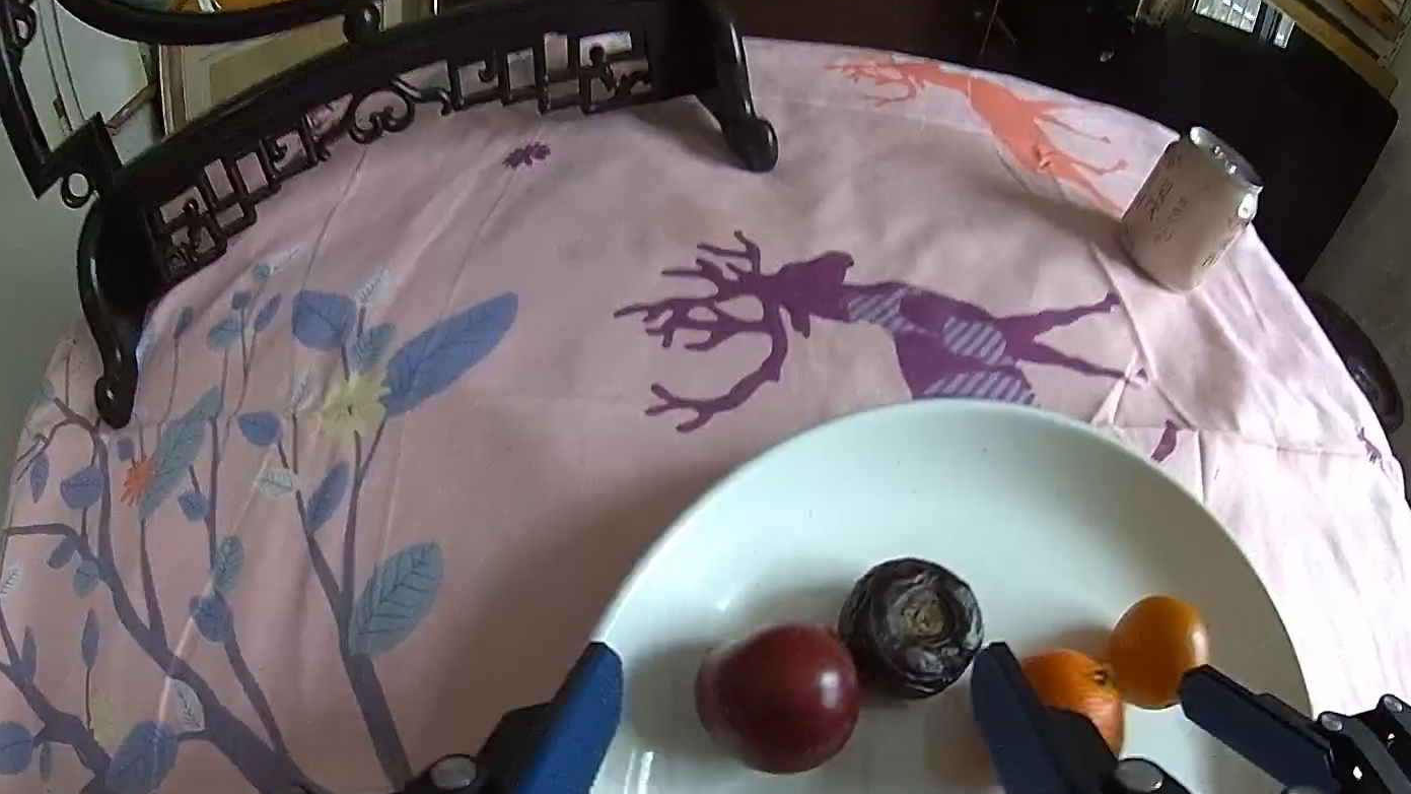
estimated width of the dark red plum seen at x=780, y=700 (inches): 1.4
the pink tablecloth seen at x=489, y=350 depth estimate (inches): 8.3
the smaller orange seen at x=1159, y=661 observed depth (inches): 6.4
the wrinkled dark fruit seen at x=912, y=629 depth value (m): 0.162
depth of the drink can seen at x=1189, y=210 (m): 0.272
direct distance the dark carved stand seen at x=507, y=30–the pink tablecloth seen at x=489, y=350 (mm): 174
